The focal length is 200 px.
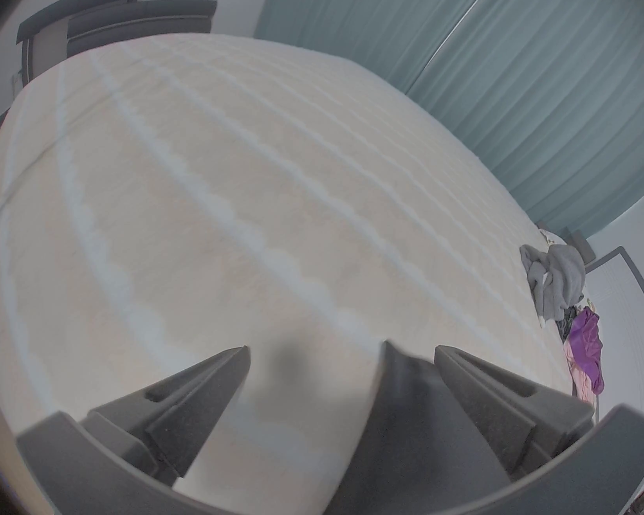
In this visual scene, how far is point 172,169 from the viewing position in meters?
0.125

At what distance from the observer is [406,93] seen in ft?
3.360

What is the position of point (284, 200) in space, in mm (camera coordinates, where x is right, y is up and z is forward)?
(-29, 42, 150)

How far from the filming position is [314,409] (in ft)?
0.297

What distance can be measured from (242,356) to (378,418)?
8.2 cm

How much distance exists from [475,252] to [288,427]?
0.289m

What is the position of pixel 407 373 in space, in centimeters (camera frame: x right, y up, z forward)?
(5.3, -7.5, 11.3)

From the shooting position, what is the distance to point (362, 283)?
0.459 ft

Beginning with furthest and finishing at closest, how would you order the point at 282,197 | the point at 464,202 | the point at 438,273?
1. the point at 464,202
2. the point at 438,273
3. the point at 282,197

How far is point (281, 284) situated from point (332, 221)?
68 mm

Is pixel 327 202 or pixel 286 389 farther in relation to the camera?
pixel 327 202

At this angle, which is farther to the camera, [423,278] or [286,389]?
[423,278]

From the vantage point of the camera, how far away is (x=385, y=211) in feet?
0.626

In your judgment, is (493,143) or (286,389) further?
(493,143)

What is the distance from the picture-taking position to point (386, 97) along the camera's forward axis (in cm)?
54.0

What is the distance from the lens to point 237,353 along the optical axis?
8.6 centimetres

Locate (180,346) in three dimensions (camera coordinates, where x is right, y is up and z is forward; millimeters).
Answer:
(-69, -42, 83)

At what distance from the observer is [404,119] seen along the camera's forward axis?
45.1 cm

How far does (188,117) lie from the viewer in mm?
157

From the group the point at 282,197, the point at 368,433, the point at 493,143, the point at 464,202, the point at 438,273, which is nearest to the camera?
the point at 368,433

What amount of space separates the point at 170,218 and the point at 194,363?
0.086 metres

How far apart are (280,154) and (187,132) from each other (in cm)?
8.9

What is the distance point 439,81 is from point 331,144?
1359 mm
